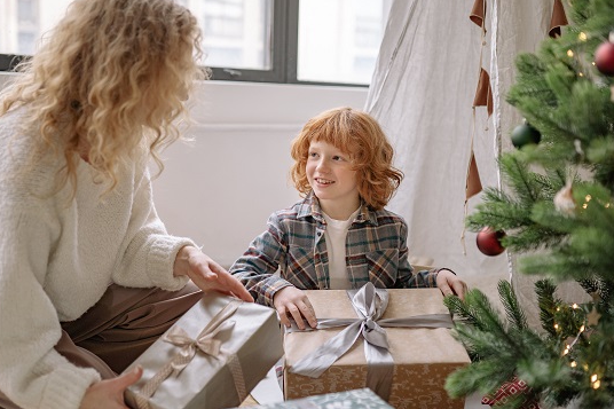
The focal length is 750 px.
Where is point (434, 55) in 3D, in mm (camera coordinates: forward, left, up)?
(2169, -369, 431)

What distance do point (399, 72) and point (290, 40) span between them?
64 cm

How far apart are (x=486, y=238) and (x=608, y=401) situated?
1.06 feet

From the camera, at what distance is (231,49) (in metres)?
2.65

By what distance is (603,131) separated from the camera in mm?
1147

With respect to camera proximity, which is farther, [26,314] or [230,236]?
[230,236]

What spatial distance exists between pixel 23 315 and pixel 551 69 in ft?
3.08

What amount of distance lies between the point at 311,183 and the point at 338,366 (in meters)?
0.58

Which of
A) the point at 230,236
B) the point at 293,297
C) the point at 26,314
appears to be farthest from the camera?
the point at 230,236

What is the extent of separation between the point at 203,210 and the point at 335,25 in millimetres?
933

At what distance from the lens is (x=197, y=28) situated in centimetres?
136

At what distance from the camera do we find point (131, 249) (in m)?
1.54

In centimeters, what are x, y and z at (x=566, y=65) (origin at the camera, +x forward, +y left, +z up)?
(126, -43, 23)

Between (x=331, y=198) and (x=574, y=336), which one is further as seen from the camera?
(x=331, y=198)

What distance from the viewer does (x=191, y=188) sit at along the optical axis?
240 cm

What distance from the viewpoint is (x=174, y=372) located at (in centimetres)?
125

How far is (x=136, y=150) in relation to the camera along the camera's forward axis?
148cm

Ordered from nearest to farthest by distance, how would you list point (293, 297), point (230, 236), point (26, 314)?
point (26, 314)
point (293, 297)
point (230, 236)

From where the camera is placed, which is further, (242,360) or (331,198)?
(331,198)

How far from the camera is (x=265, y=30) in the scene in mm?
2675

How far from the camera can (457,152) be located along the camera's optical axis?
7.29 feet

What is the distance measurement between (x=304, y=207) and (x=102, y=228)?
1.93 feet

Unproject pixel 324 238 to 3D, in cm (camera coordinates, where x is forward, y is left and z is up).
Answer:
(187, -4, -9)
